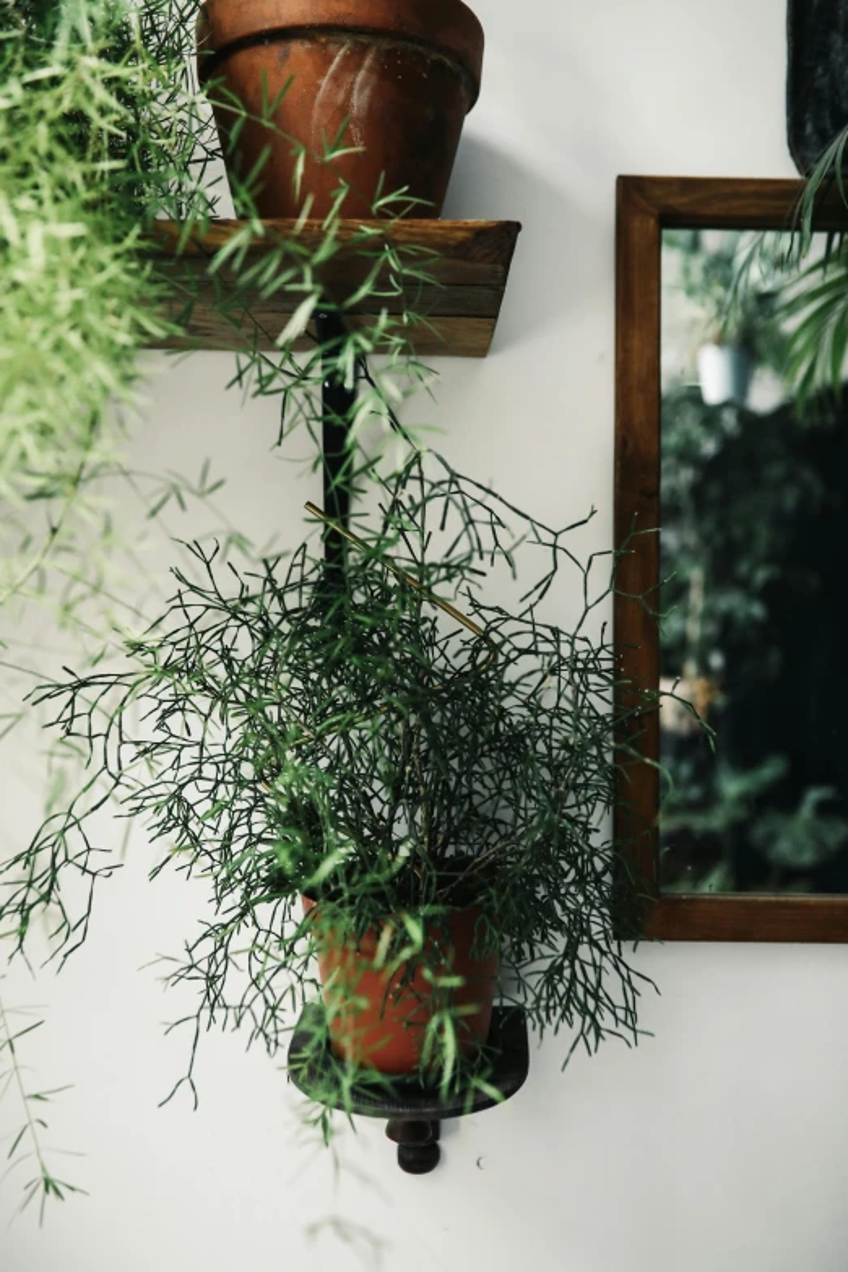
[INFO] closest to lens, the surface at x=494, y=488 or the terracotta pot @ x=403, y=996: the terracotta pot @ x=403, y=996
[INFO] estimated depth of the surface at x=783, y=415: 107.3 centimetres
[INFO] depth reading for the surface at x=18, y=43: 77.4 centimetres
[INFO] the surface at x=26, y=393 depth from viewpoint: 73.4 centimetres
[INFO] real distance the surface at x=494, y=488 to the terracotta pot @ x=403, y=996: 41.2 centimetres
[INFO] the surface at x=26, y=393 distance from the surface at x=783, y=415: 62.0 centimetres
